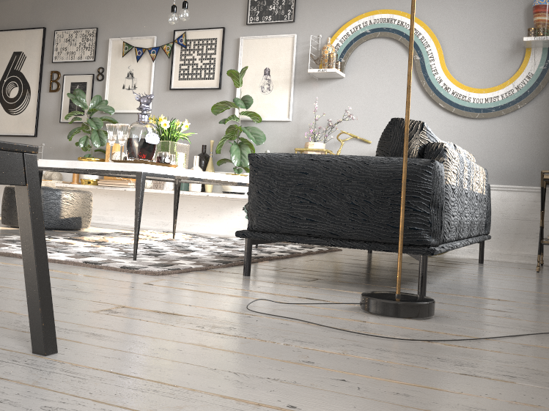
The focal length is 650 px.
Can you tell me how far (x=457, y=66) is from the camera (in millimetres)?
5301

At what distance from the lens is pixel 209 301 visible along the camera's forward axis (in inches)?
90.2

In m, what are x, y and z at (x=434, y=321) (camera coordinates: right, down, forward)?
(0.53, 0.39, 2.19)

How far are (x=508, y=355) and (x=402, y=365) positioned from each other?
0.36m

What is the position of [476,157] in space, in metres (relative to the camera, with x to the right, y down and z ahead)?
(1.63, -0.39, 5.23)

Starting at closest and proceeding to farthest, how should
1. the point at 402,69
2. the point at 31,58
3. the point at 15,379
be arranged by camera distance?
1. the point at 15,379
2. the point at 402,69
3. the point at 31,58

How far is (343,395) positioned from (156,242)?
3376mm

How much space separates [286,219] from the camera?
294cm

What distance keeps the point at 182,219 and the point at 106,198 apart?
37.4 inches

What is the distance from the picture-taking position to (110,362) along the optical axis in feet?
4.63

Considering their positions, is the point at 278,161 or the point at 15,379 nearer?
the point at 15,379

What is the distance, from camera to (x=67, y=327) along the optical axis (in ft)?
5.67

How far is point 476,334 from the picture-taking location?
2.01 m

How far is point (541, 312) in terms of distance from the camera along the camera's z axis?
2553 millimetres

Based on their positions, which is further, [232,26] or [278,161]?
[232,26]

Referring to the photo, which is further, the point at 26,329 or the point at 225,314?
the point at 225,314

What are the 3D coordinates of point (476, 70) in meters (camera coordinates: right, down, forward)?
(1.64, -1.10, 5.24)

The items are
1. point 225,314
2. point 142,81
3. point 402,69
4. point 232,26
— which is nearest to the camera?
point 225,314

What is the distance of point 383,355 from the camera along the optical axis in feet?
5.37

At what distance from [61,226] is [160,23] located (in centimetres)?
246

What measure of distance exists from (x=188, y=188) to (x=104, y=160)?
1.02 metres

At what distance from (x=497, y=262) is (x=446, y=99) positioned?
1375mm

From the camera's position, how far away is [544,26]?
16.0 feet
